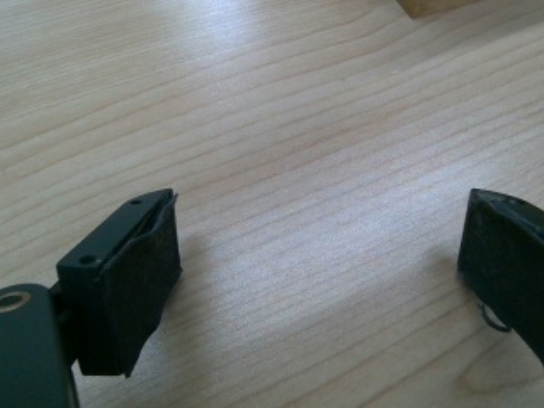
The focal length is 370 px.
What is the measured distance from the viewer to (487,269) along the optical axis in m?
0.080

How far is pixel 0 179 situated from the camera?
12.4 cm

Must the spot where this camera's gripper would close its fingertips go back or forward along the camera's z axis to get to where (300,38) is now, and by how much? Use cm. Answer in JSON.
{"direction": "forward", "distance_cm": 3.4}

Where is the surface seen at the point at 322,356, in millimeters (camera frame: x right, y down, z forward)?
(13, 39, 94)

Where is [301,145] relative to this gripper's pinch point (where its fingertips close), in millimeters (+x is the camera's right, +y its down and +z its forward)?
(-3, -22, 12)

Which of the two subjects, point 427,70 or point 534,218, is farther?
point 427,70

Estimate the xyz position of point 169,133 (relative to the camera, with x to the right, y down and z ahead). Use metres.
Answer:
(-0.035, -0.024, 0.128)

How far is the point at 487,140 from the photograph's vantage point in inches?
4.72

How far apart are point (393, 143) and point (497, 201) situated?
0.047 meters

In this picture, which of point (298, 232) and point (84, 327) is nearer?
point (84, 327)

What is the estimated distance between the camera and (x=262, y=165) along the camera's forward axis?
0.120 metres

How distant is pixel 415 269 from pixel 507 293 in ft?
0.097

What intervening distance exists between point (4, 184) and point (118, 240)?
0.267 ft

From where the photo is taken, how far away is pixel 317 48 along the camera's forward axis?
0.468 ft

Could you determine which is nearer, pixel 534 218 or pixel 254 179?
pixel 534 218

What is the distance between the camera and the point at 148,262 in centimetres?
7.6

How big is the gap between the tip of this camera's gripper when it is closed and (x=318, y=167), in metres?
0.016

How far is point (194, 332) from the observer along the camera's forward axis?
0.323 ft

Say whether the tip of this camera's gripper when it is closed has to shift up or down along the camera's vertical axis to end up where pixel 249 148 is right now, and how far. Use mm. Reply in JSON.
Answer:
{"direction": "up", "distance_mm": 20}

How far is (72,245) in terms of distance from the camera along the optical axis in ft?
0.366

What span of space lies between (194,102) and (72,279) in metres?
0.087

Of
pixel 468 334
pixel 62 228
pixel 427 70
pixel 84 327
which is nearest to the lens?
pixel 84 327

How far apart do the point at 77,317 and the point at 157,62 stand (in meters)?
0.110

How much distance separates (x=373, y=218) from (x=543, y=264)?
5.0 centimetres

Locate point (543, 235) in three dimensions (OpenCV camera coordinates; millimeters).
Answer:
(50, 6, 66)

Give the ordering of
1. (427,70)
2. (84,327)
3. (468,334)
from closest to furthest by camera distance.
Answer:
(84,327) < (468,334) < (427,70)

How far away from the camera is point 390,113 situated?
5.00 inches
